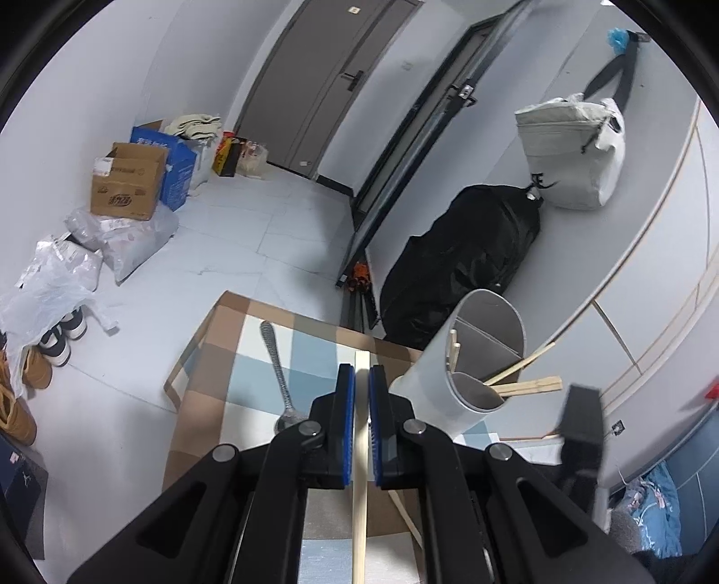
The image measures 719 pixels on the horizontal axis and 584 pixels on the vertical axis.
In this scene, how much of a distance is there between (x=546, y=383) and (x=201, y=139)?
1417 mm

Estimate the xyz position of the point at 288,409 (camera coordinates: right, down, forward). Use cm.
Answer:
(-7.1, 10.4, 26.1)

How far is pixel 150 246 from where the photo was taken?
0.743 metres

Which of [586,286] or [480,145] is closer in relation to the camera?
[586,286]

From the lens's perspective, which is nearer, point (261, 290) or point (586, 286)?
point (586, 286)

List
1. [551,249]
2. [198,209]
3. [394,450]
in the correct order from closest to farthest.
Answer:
[394,450] < [551,249] < [198,209]

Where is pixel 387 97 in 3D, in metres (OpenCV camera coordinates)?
(0.234, -1.714, 1.788)

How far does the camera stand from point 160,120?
0.805m

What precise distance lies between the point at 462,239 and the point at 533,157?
23.1 centimetres

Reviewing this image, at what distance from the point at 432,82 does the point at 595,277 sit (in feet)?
6.448

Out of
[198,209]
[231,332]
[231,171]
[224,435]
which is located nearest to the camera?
[224,435]

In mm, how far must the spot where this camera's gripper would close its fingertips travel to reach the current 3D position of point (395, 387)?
211

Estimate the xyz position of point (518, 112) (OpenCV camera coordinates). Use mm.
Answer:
(286, -347, 342)

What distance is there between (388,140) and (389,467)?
8.094ft

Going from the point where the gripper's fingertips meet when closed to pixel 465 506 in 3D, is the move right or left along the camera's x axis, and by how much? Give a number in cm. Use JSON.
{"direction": "right", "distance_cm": 2.4}

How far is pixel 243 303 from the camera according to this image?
0.331 meters

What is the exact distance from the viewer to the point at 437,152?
3.600ft

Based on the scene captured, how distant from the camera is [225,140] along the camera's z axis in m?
1.368

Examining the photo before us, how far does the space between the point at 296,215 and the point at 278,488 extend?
1.667m

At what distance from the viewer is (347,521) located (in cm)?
19.6

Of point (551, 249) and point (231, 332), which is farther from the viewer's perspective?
point (551, 249)

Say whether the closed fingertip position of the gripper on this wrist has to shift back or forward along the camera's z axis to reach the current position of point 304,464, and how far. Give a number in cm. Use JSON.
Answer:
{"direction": "back", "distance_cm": 6.4}

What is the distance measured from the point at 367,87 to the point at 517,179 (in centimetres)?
186.0

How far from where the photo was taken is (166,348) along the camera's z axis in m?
0.613

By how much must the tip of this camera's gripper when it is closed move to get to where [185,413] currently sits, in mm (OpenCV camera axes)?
(-153, 60, 66)

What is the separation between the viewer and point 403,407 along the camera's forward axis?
9.2 centimetres

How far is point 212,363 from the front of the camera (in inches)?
9.81
